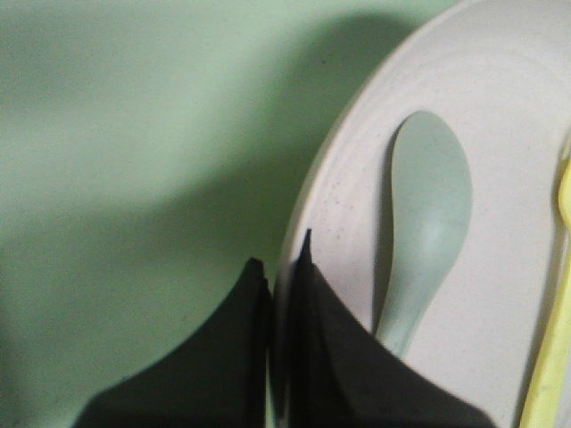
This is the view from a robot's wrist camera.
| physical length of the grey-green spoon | 7.9 centimeters |
